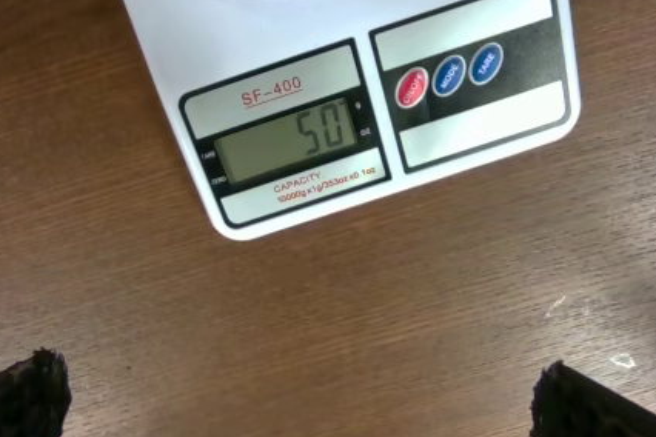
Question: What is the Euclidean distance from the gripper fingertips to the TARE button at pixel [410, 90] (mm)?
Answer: 127

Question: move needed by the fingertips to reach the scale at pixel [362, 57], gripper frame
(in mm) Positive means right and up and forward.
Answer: 20, 42, 118

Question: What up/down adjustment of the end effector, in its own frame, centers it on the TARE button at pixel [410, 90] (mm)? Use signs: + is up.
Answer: 31

